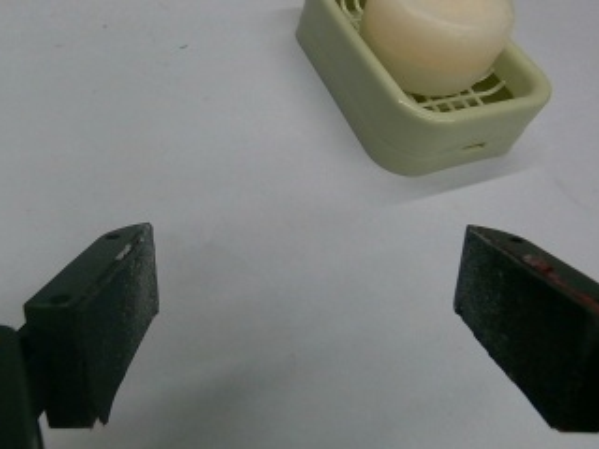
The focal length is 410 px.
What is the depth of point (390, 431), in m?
0.132
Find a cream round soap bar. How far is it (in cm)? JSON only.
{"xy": [437, 40], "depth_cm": 17.0}
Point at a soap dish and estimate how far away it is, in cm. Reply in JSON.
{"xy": [423, 135], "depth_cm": 17.0}
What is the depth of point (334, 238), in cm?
16.7
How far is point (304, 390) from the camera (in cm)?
13.5
